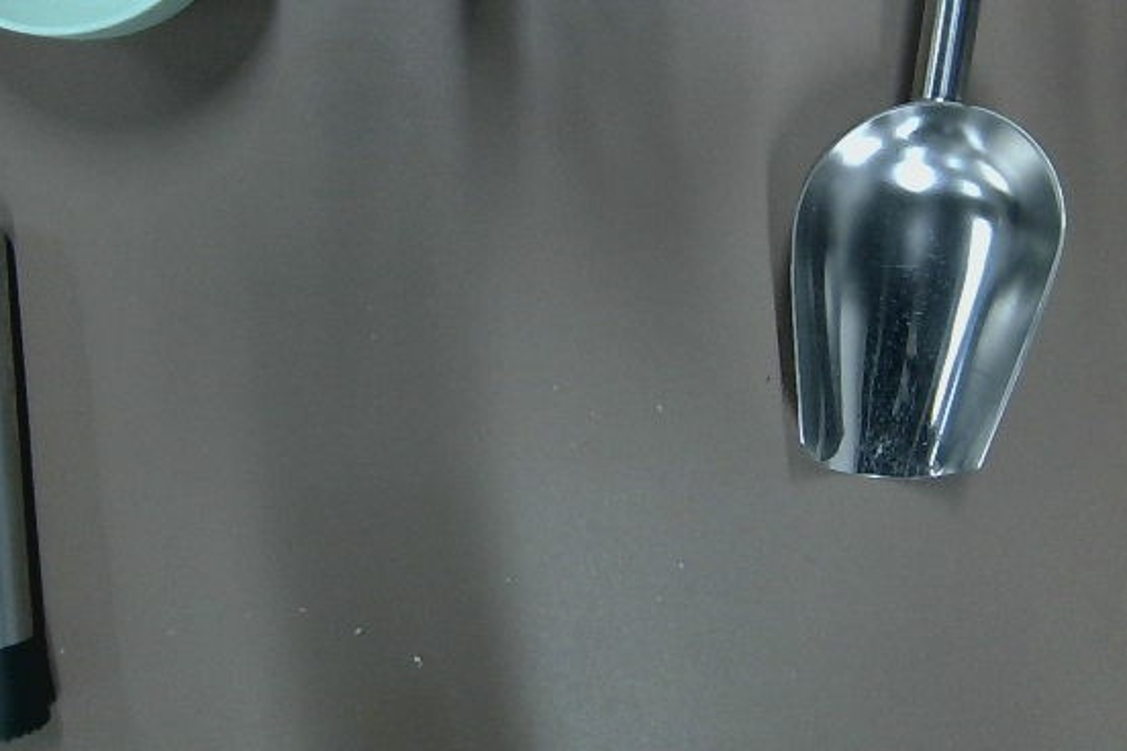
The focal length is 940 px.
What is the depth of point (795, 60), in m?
0.387
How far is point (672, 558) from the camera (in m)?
0.380
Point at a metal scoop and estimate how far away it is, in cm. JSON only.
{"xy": [927, 292], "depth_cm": 34.9}
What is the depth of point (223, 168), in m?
0.394
